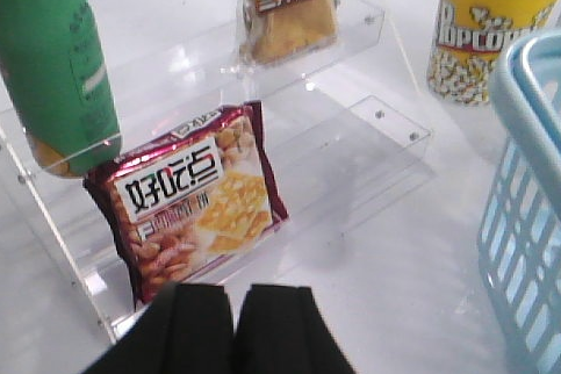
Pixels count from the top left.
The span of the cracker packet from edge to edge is 13.6 cm.
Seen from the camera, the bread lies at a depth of 46.3 cm.
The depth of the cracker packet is 41.4 cm.
